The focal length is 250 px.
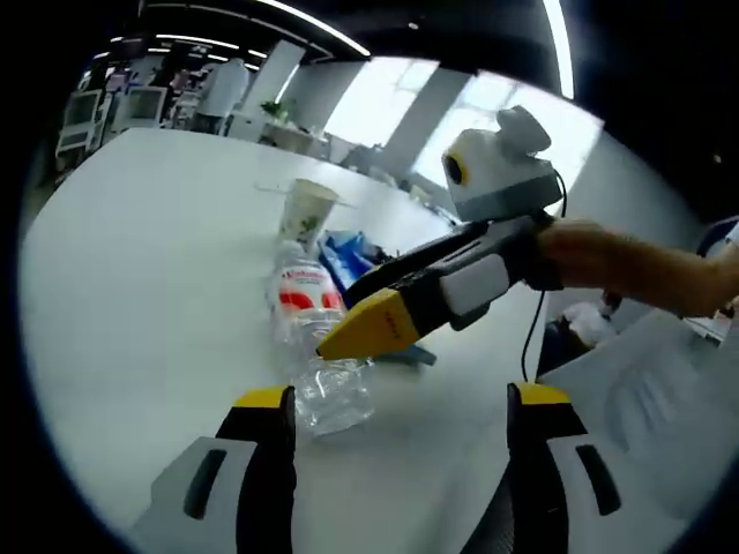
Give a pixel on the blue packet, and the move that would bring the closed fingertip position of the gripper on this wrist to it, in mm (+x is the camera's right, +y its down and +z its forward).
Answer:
(346, 256), offset (-55, -85, 170)

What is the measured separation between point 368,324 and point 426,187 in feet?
9.636

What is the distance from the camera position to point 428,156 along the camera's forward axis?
2710mm

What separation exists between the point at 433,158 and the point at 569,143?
64.83 inches

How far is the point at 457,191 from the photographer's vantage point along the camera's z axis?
0.167m

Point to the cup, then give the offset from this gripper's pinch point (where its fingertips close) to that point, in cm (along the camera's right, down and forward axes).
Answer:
(307, 211), offset (-9.8, -13.6, 14.0)

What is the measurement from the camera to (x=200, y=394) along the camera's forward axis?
105 millimetres

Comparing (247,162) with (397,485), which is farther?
(247,162)

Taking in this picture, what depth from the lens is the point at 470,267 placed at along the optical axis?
0.341 ft

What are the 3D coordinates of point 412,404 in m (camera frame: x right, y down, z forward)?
(0.016, 0.105, 0.196)

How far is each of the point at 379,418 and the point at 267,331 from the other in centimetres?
11.3

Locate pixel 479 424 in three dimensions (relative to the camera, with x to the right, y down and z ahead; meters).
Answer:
(0.087, 0.141, 0.209)

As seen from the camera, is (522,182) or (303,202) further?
(303,202)

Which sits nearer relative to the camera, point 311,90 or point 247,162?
point 247,162

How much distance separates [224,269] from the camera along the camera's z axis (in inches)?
7.90

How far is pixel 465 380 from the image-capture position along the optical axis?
0.860ft

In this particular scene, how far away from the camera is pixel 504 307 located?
0.585 m

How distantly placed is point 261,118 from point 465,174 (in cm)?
321.2

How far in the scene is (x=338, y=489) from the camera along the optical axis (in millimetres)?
106
